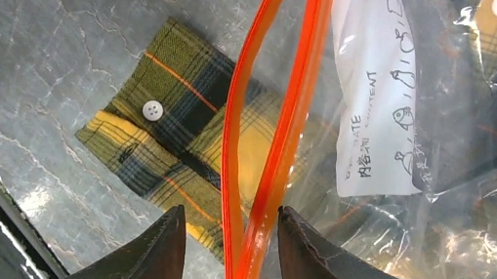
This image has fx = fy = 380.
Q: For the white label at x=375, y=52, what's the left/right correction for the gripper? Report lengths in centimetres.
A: Right 6.0 centimetres.
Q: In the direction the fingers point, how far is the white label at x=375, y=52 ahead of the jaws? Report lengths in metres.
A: 0.056 metres.
